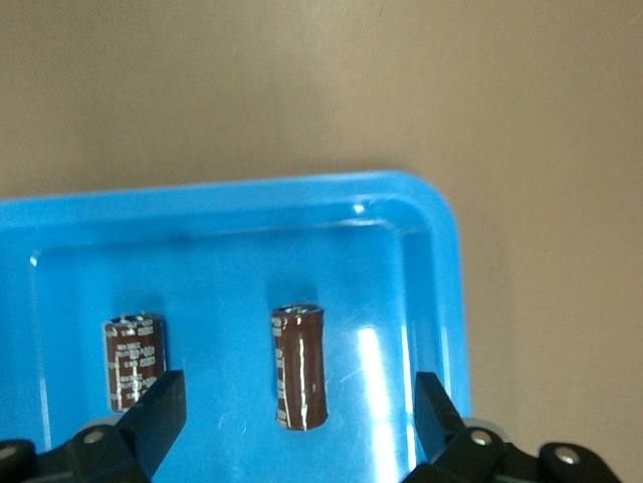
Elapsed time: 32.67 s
How far apart are the tray near <252, 196> and the brown electrolytic capacitor near <300, 367> in real space, point to point? Reply in plain English.
Answer:
My estimate is 3.5 inches.
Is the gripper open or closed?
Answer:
The gripper is open.
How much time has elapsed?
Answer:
The elapsed time is 32.67 s.
Is the tray near <252, 196> at a shallower depth than point <603, 224>? Return a boolean.
Answer:
true
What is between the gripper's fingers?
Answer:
It is a dark brown cylindrical capacitor.
Check whether the distance from the camera to the brown electrolytic capacitor near <300, 367> is below 3.2 inches. Return a boolean.
Answer:
false
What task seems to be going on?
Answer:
Picking up a capacitor
